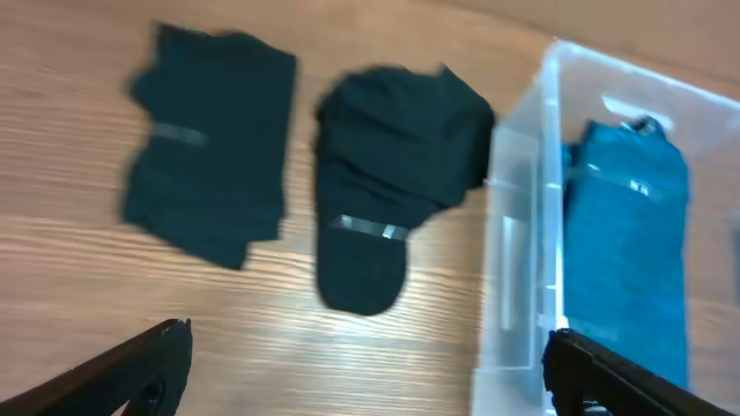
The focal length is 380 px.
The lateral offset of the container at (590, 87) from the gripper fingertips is 222 millimetres right.
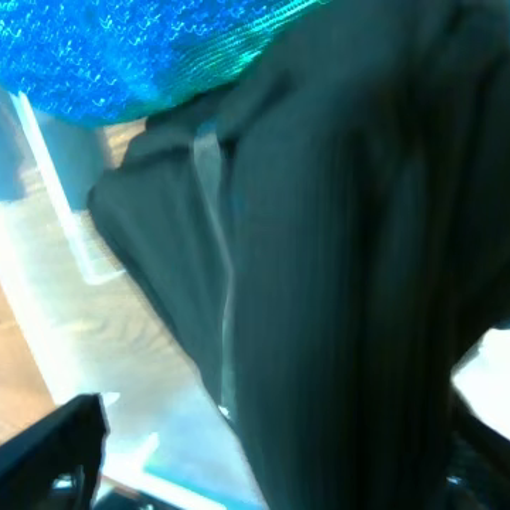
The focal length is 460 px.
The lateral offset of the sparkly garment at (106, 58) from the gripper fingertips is 54 millimetres left.
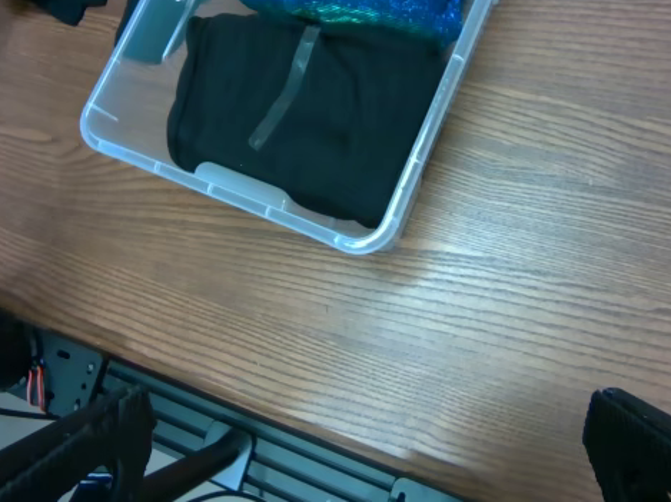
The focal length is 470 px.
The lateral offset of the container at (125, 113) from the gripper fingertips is 212 millimetres left.
